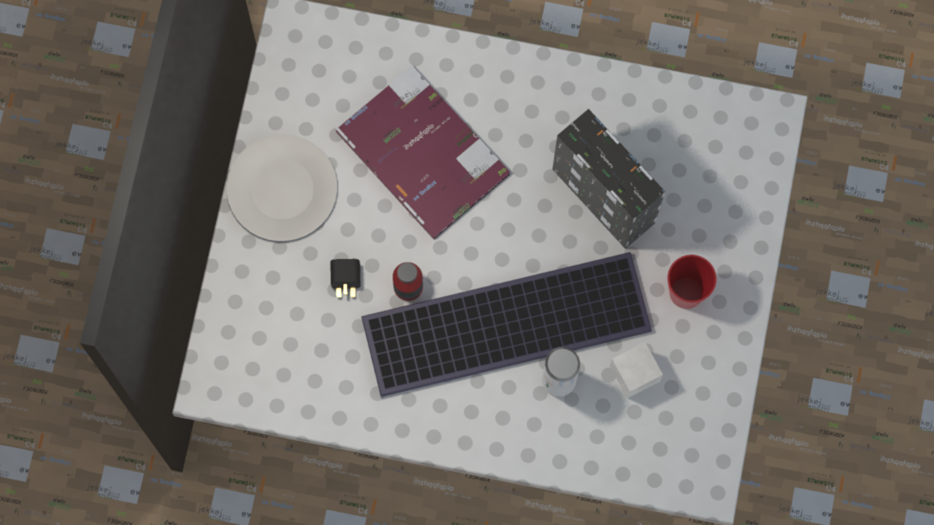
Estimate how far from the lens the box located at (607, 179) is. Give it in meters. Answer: I'd say 3.76 metres.
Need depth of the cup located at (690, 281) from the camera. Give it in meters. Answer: It's roughly 3.92 metres from the lens.
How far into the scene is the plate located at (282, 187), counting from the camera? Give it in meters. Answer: 3.95 metres.
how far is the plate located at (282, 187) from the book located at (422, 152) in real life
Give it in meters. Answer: Straight line: 0.23 metres.
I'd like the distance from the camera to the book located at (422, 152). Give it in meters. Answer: Close to 3.95 metres.
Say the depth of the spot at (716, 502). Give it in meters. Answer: Maybe 3.84 metres.
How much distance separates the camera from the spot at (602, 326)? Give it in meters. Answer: Somewhere near 3.89 metres.
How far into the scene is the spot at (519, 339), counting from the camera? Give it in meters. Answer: Depth: 3.88 metres.
